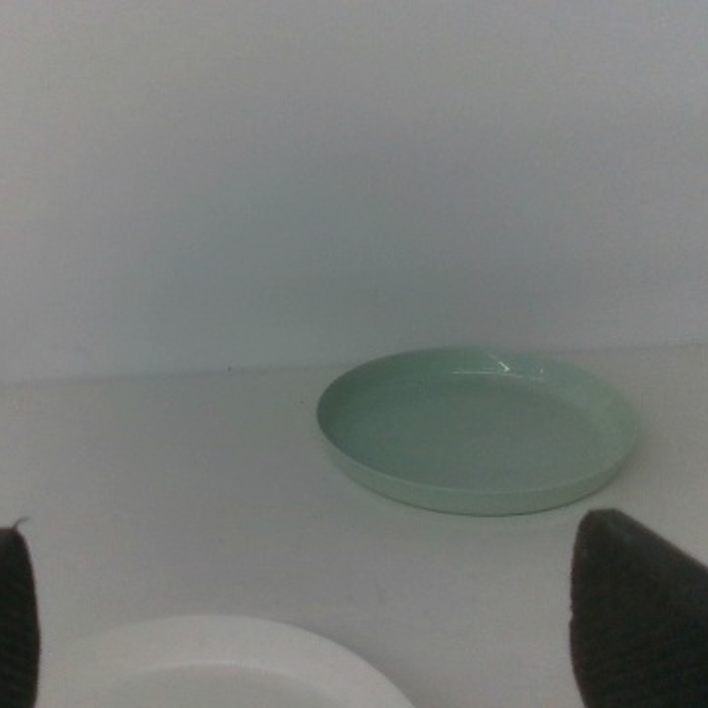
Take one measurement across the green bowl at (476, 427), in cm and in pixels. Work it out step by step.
True size ≈ 18.2 cm
Edges: (323, 432), (638, 432)
Apparent size = 638 - 323 = 315 px
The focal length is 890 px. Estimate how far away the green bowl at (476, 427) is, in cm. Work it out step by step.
Depth = focal length · true size / apparent size = 890 · 18.2 / 315 = 51.4 cm
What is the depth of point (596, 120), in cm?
58.6
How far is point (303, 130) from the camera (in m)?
0.58
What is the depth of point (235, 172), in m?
0.59
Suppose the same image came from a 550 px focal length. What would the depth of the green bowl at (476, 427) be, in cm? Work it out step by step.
Depth = focal length · true size / apparent size = 550 · 18.2 / 315 = 31.8 cm
